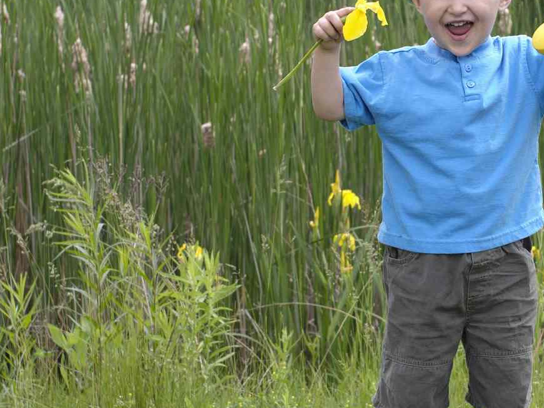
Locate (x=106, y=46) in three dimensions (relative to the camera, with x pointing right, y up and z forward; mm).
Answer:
(-638, 608, 3951)

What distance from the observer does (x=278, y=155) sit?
360cm

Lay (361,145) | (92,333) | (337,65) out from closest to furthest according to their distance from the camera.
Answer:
(337,65) < (92,333) < (361,145)

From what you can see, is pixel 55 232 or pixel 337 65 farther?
pixel 55 232

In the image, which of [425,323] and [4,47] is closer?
[425,323]

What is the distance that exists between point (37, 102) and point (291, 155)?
986 millimetres

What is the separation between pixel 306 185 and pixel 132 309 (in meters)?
0.84

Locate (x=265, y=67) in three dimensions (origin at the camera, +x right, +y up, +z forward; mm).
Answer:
(-27, 539, 4000)

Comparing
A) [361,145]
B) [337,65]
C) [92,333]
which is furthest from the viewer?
[361,145]

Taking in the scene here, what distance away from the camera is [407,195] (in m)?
2.34

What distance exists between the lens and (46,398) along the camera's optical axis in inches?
131

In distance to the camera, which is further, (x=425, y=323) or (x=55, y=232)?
(x=55, y=232)

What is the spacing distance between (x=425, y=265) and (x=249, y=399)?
1073 millimetres

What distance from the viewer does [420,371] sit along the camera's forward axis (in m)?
2.37

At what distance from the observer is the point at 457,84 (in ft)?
7.46

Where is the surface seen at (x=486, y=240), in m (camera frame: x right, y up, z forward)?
(0.49, -0.08, 2.29)

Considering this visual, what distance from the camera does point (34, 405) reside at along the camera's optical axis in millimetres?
3267

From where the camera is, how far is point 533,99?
2339mm

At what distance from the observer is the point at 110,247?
334cm

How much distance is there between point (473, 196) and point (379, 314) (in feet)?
5.03

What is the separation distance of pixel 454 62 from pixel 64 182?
141cm

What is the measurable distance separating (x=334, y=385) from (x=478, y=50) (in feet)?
5.16

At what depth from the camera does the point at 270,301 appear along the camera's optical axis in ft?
11.9
